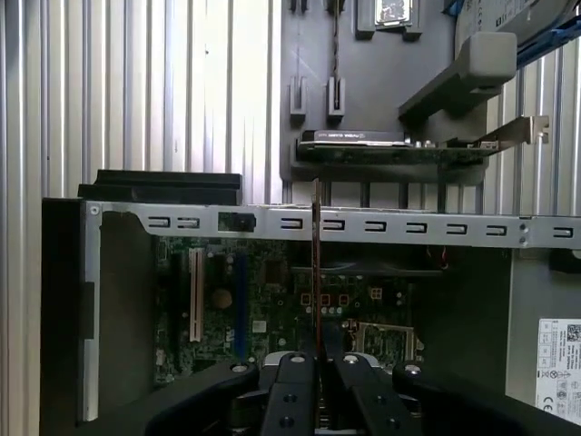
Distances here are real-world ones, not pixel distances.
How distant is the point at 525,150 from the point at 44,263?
421 millimetres

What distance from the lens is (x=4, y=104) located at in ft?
1.131

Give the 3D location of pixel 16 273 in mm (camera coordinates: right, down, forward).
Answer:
(-270, 51, 348)

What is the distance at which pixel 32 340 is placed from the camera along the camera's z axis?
0.350m

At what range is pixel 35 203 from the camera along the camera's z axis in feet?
1.142

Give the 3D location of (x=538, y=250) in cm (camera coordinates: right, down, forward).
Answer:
(14.4, 1.6, 20.7)

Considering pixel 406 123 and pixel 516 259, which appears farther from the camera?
pixel 406 123

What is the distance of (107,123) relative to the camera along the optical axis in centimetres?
35.0

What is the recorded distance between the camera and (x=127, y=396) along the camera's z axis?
0.836ft

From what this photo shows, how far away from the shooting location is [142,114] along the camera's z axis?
13.76 inches

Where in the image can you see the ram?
[315,263]

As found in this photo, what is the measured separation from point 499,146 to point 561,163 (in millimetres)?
145

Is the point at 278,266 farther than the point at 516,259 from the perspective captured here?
Yes

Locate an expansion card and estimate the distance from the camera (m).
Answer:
(390,145), 0.279 m

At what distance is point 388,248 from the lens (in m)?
0.206

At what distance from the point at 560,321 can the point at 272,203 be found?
0.243m

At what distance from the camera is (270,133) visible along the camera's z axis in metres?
0.355

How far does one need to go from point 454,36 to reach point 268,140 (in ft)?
0.690

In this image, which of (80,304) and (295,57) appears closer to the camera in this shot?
(80,304)
